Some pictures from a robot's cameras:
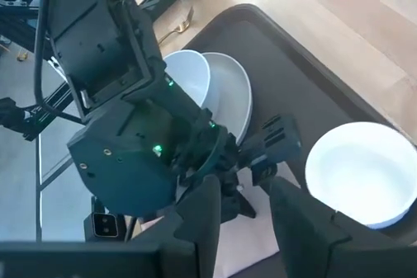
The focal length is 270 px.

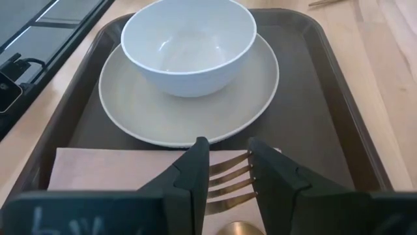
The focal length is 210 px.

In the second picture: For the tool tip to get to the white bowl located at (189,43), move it 1.5in left, 2.0in up and 8.3in forward.
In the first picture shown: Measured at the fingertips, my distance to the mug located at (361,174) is 8.4in.
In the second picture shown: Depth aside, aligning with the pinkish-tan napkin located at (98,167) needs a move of 5.0in left and 2.8in down.
